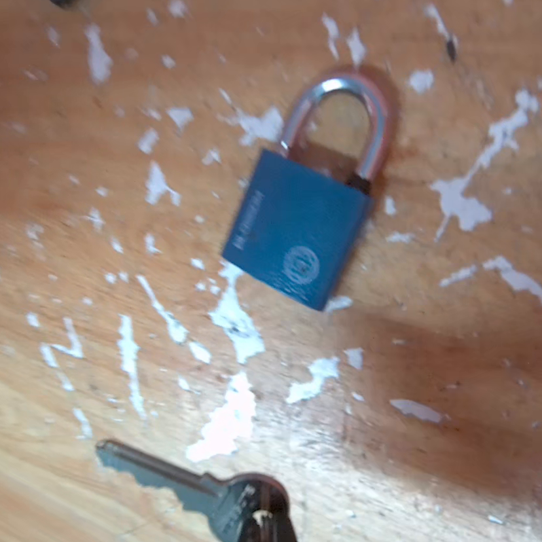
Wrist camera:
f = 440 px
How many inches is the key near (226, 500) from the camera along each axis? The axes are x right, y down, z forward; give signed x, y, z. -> (-0.4, 1.8, 3.9)
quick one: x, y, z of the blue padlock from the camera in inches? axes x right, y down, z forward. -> (0.4, -0.8, 5.1)
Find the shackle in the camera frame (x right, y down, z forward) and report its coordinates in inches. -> (0.9, -2.2, 5.1)
